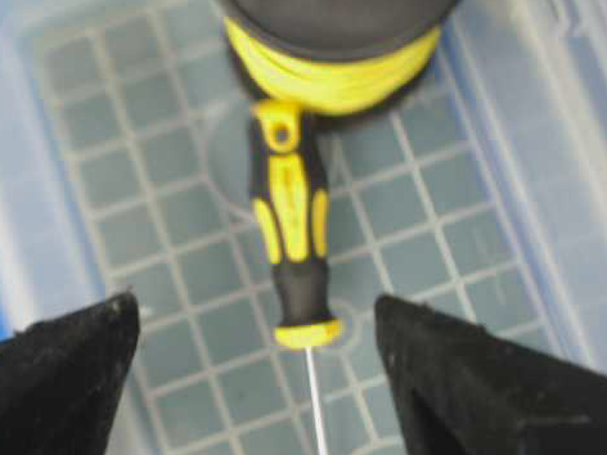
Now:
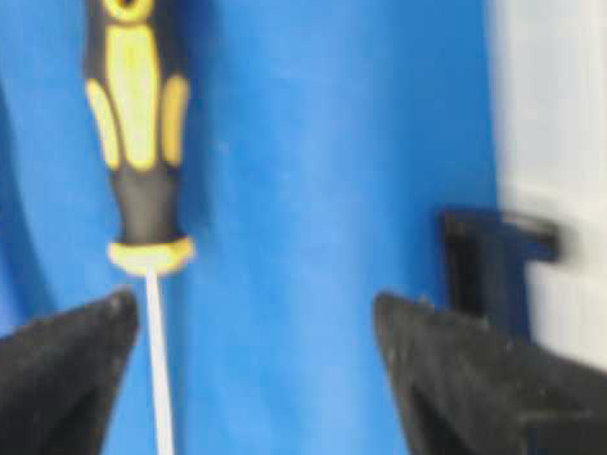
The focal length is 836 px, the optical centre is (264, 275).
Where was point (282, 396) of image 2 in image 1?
out of view
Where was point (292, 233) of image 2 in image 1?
hidden
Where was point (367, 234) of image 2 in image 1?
hidden
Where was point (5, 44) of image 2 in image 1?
out of view
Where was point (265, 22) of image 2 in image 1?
out of view
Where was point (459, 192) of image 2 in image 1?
hidden
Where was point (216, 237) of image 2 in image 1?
out of view
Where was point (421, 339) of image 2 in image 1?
on the gripper
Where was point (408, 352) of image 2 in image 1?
on the gripper
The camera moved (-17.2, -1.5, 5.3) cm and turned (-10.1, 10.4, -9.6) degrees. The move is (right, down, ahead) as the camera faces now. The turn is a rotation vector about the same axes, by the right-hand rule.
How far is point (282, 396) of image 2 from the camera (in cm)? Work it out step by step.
Match in image 1: out of view, so can't triangulate
Estimated depth ≈ 26.6 cm
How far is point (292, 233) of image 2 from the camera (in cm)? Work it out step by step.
Match in image 1: hidden, so can't triangulate
Estimated depth ≈ 25.4 cm
